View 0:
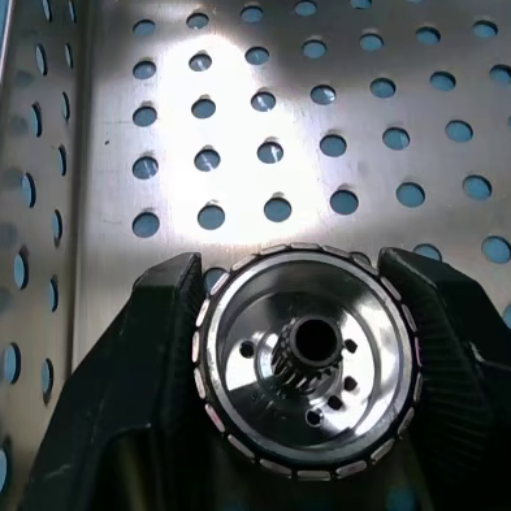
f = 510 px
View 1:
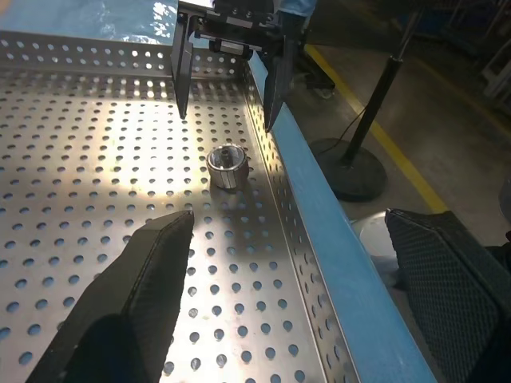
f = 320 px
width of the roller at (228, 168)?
Around 3.3 cm.
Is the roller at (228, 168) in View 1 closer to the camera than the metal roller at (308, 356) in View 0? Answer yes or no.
No.
